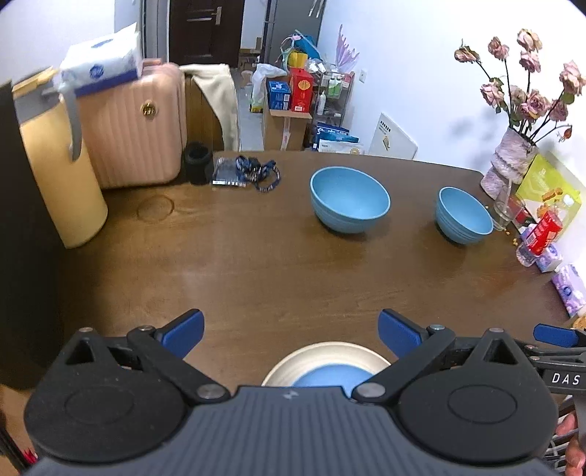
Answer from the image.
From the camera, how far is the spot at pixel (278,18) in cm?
214.3 cm

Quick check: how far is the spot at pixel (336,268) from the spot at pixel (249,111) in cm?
269.6 cm

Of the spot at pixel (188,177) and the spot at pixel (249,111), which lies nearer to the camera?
the spot at pixel (188,177)

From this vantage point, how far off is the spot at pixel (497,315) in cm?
43.0 cm

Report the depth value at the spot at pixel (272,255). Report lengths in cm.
45.9 cm

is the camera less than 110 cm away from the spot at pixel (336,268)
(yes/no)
yes

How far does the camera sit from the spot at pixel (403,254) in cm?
50.2 cm

